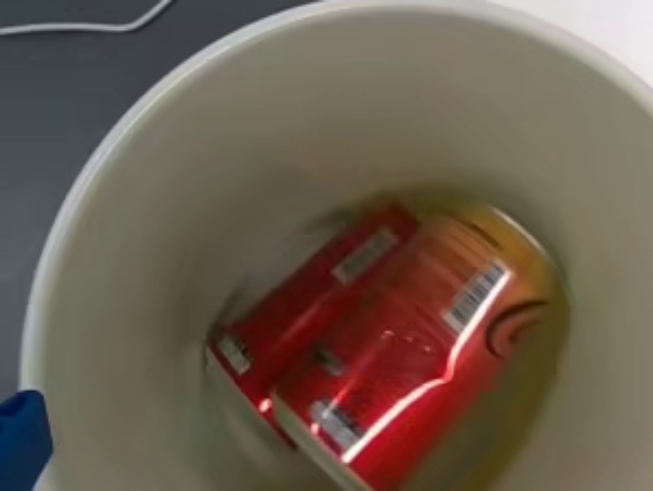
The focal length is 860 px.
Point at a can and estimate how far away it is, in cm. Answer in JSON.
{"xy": [380, 391], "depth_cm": 33.1}
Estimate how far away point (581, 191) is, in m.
0.33
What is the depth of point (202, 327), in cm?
36.5
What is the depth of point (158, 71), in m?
1.31
